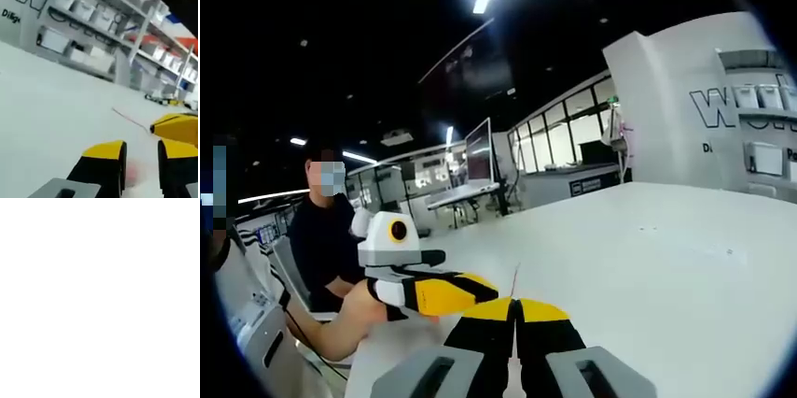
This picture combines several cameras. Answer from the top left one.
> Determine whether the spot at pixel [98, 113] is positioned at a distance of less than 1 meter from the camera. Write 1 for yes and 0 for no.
1
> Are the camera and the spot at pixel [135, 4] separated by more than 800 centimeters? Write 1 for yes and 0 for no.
0
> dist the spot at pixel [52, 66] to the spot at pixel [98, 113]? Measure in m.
0.540 meters
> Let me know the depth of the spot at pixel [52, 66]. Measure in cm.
90.8 centimeters
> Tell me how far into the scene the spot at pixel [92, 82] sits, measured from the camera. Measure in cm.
96.4 centimeters
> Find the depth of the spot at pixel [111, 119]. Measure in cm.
48.1 centimeters
